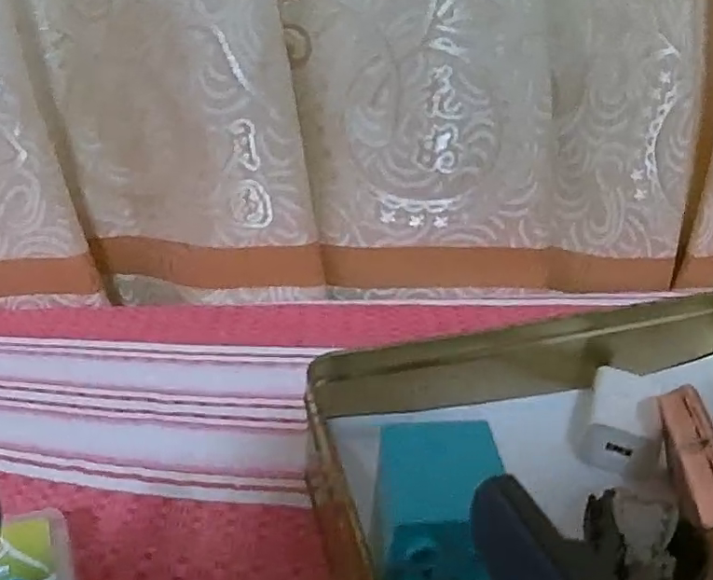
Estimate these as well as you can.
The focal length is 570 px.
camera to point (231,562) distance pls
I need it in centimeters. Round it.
19 centimeters

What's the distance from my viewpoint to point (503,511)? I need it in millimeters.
101 millimeters

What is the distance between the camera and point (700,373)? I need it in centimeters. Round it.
29 centimeters

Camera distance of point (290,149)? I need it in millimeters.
331 millimeters

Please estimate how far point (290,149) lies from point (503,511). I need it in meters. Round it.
0.27 meters

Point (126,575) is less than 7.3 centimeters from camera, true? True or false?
false

